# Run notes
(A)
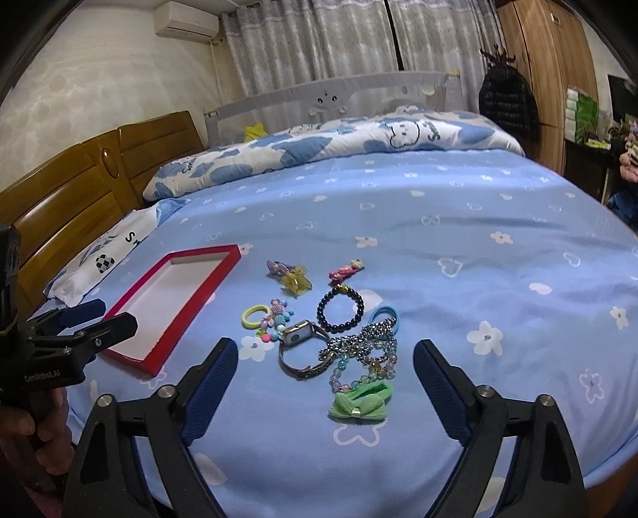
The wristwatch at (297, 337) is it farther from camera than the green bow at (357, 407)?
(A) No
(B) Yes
B
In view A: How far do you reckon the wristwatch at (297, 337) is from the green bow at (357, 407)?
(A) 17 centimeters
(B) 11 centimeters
B
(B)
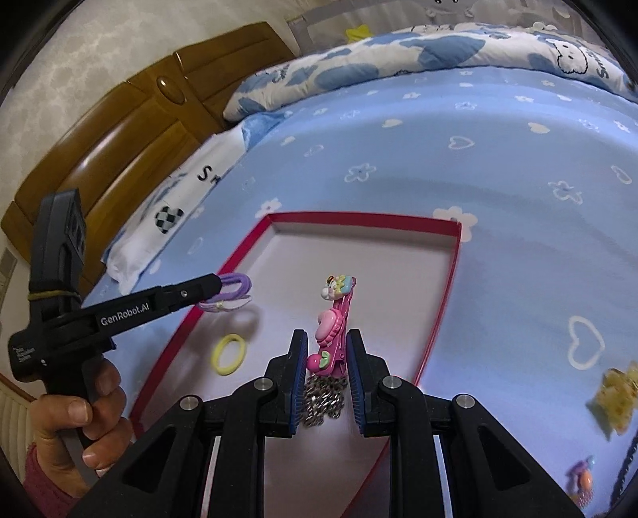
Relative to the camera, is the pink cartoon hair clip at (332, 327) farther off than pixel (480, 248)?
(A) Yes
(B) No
B
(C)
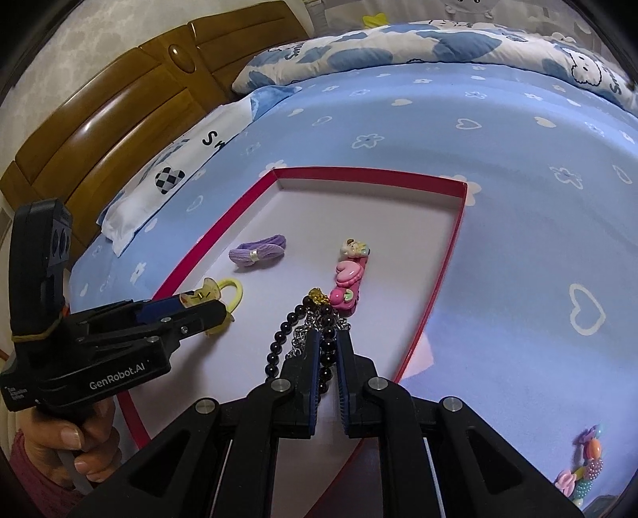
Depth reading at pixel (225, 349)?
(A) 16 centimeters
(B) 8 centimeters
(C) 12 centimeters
A
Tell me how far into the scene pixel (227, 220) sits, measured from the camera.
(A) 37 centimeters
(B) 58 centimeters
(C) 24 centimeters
C
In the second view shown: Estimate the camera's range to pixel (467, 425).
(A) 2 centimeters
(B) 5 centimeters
B
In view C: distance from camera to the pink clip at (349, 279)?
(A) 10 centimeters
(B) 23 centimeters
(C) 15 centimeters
C
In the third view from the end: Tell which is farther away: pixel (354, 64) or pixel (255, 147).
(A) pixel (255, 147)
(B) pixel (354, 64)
B
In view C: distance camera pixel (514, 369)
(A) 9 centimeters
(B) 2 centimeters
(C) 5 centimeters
A
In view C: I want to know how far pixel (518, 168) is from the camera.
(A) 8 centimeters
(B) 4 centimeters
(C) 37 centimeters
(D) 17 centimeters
D
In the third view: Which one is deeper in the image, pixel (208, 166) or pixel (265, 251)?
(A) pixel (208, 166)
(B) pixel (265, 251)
A
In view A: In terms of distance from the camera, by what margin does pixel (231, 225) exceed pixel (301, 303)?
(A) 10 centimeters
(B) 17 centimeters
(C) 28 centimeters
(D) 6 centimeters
C
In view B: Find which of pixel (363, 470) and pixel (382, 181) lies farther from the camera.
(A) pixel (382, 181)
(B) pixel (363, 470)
A
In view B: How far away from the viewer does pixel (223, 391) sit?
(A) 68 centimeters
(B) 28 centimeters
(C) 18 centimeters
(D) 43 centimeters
C
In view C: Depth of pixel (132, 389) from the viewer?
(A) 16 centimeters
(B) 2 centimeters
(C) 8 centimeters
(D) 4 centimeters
A
